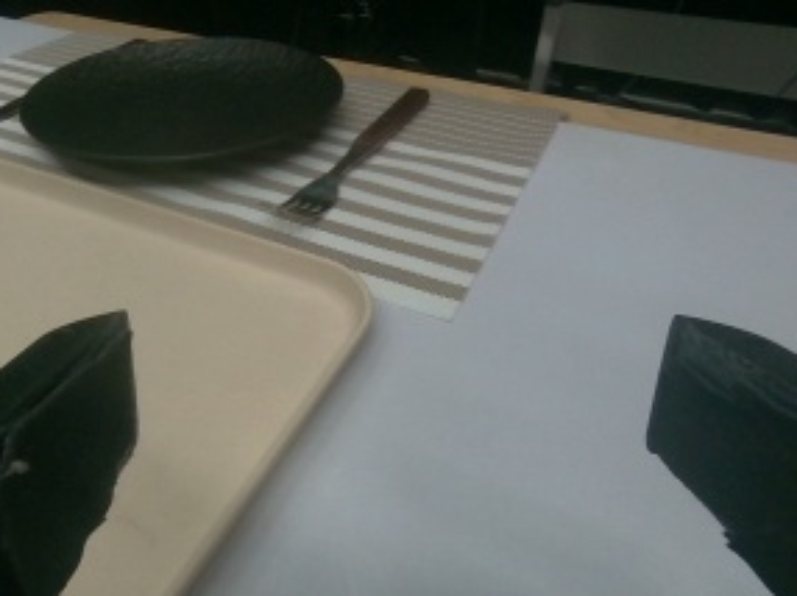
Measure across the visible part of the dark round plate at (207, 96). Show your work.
Actual span ≈ 20.4 cm
Edges: (23, 100), (338, 100)
Apparent span = 338 - 23 = 315 px
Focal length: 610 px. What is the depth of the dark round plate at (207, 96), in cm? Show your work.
Distance from the camera = focal length × actual span / apparent span = 610 × 20.4 / 315 = 39.5 cm
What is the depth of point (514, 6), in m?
1.805
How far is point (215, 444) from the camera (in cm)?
20.9
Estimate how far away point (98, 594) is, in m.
0.169
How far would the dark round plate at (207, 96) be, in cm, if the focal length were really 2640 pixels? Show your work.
Distance from the camera = focal length × actual span / apparent span = 2640 × 20.4 / 315 = 171.0 cm
